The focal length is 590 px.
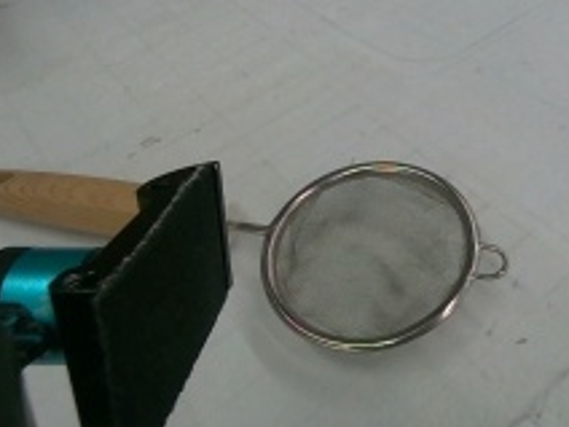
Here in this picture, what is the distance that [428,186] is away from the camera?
197 mm

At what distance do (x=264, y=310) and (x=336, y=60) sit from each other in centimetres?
13.8

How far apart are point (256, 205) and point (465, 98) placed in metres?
0.101

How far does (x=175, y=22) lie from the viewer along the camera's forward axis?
32.9cm

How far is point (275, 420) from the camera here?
0.168 metres

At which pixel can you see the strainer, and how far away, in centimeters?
(374, 253), 19.5 centimeters

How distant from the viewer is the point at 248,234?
0.707 feet

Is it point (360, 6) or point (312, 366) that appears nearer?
point (312, 366)

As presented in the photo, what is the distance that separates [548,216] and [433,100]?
77 mm

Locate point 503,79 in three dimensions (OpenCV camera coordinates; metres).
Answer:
(0.097, -0.059, 0.244)

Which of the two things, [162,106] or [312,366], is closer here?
[312,366]

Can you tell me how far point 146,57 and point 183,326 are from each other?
9.88 inches

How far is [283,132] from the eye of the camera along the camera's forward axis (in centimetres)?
25.0

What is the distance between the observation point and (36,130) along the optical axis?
0.287m

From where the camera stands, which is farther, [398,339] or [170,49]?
[170,49]

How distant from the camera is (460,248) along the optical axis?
0.598 ft

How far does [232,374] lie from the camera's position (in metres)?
0.181

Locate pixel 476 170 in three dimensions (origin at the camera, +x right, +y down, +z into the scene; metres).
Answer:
(0.073, -0.016, 0.214)
